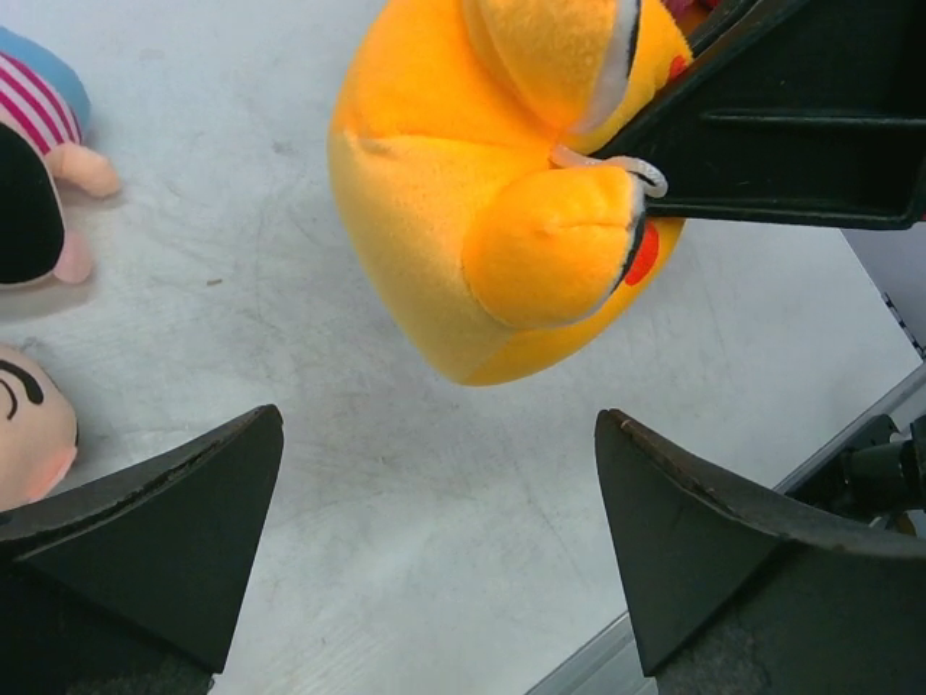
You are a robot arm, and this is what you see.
The yellow bear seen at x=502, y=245 sits on which side of the fingers, left or right?

right

How far away along the pointing direction is the yellow bear from the gripper fingertips, in centimeters?

about 0.9 centimeters

